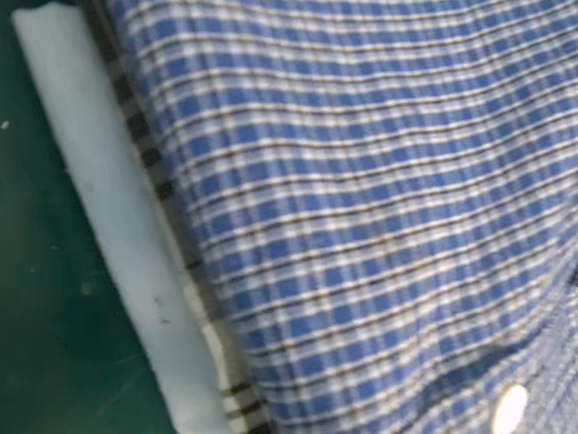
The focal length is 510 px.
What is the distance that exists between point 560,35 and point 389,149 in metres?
0.078

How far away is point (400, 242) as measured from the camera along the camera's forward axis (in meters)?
0.115

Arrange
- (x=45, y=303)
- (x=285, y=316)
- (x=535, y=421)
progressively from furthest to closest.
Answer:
(x=535, y=421)
(x=45, y=303)
(x=285, y=316)

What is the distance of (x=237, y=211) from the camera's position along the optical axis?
0.332 feet

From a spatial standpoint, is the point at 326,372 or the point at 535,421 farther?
the point at 535,421

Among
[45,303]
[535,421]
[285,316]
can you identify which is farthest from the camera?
[535,421]

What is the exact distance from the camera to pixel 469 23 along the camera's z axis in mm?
145

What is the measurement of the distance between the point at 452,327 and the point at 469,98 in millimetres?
60

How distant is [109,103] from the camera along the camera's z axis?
0.384ft

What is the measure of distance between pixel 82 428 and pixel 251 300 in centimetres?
5.5

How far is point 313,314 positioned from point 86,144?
60 mm

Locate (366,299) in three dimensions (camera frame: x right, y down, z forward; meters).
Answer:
(0.017, 0.017, 0.107)

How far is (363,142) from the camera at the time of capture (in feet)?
0.385

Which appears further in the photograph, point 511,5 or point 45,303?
point 511,5

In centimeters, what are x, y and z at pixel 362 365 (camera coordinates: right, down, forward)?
(1.6, 2.9, 10.5)

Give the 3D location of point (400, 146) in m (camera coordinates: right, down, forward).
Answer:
(0.028, -0.016, 0.123)

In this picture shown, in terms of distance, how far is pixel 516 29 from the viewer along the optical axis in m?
0.149

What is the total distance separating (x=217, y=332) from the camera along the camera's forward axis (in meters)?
0.114

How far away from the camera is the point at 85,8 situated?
11.1 centimetres

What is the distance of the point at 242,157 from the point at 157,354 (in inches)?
2.01

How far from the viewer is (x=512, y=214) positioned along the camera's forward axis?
135 mm

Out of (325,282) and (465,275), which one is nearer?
(325,282)

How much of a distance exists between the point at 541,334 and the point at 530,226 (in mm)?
32
